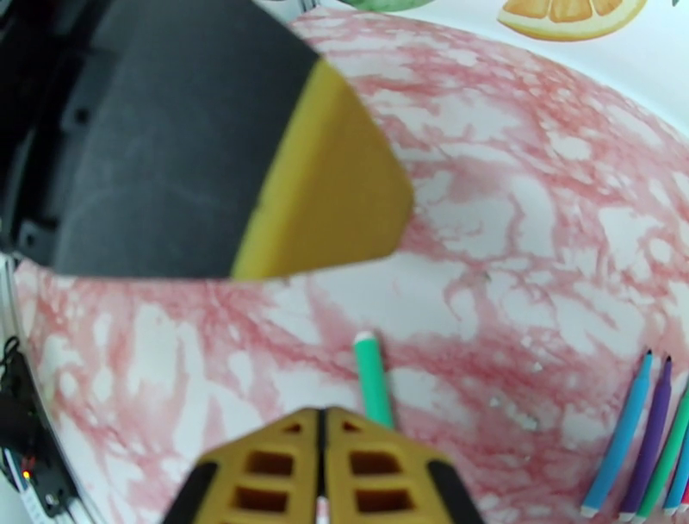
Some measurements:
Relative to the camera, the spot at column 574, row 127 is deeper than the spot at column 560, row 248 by 5.6 cm.
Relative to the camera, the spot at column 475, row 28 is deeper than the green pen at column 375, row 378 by 20.6 cm.
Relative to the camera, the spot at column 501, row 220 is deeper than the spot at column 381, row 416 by 6.1 cm.
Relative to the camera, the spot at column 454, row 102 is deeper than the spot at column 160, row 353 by 7.5 cm.
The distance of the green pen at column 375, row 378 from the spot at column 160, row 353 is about 17.0 cm.
